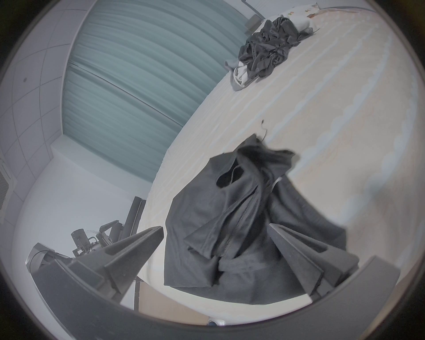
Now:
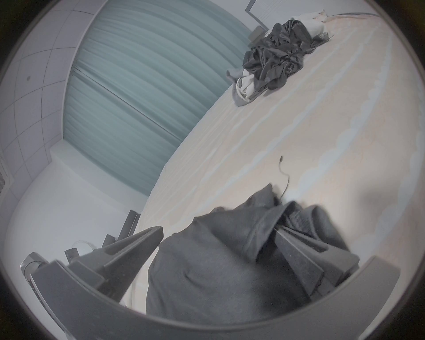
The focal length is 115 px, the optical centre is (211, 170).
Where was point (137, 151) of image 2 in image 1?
[139, 139]
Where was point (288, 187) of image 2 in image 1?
[266, 135]
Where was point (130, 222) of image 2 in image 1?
[135, 208]
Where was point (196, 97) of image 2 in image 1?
[195, 84]
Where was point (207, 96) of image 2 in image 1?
[206, 82]
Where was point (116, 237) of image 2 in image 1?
[123, 224]
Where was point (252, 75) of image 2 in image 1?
[245, 66]
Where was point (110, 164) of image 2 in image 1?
[113, 153]
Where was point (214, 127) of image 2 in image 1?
[215, 109]
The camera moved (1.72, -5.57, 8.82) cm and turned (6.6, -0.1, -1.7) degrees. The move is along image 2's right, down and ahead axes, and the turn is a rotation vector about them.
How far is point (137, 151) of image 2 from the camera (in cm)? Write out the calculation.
Same point in image 1: (139, 139)
Lens distortion: too large to triangulate
Estimated depth ≈ 171.2 cm
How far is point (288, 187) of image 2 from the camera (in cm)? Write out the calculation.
Same point in image 1: (266, 135)
Lens distortion: too large to triangulate
Estimated depth ≈ 10.5 cm
